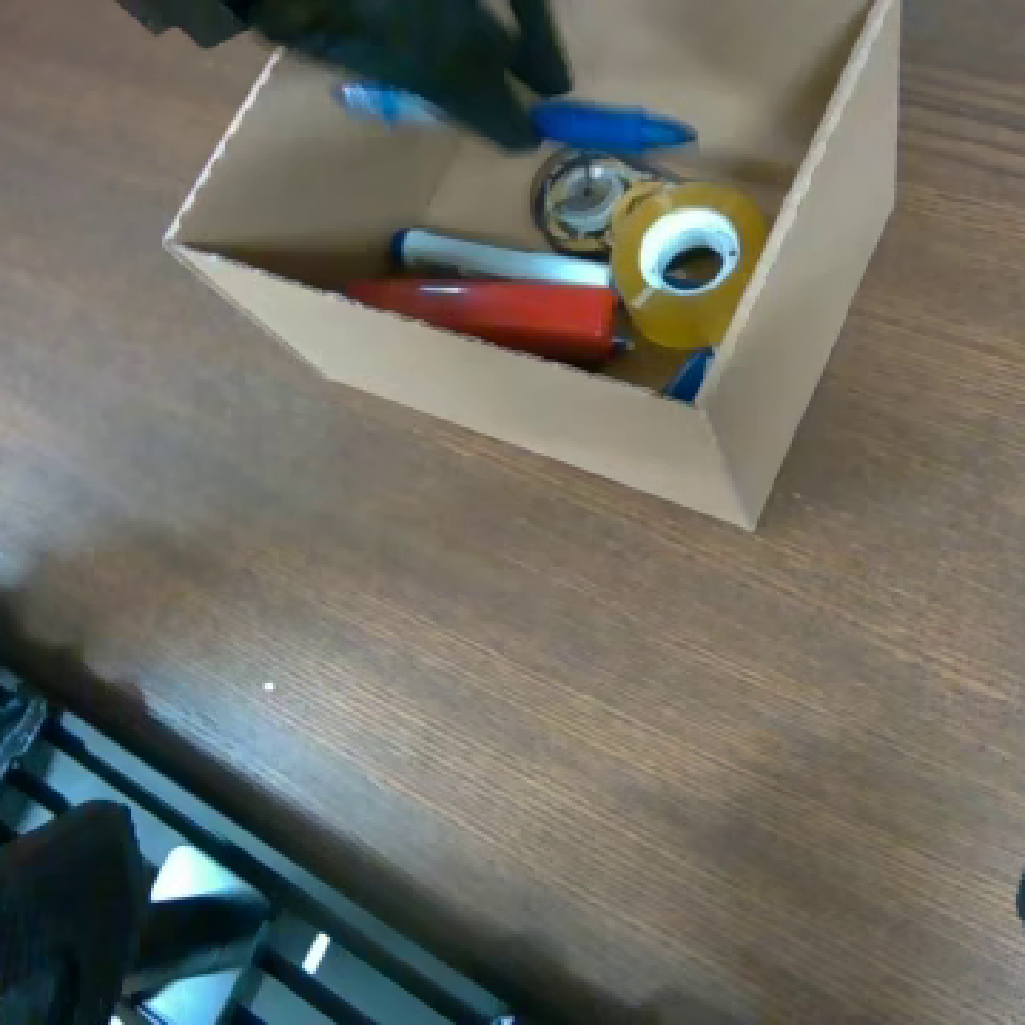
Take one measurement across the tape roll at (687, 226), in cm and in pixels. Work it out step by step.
Real span ~ 5.9 cm
Opposite edges: (690, 183), (690, 348)
Apparent span = 348 - 183 = 165 px
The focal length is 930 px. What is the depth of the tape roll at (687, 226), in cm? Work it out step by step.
Depth = focal length * real span / apparent span = 930 * 5.9 / 165 = 33.3 cm
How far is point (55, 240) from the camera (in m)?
0.463
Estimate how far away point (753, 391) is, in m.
0.253
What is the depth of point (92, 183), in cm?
46.9
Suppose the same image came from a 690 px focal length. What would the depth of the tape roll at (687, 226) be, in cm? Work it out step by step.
Depth = focal length * real span / apparent span = 690 * 5.9 / 165 = 24.7 cm
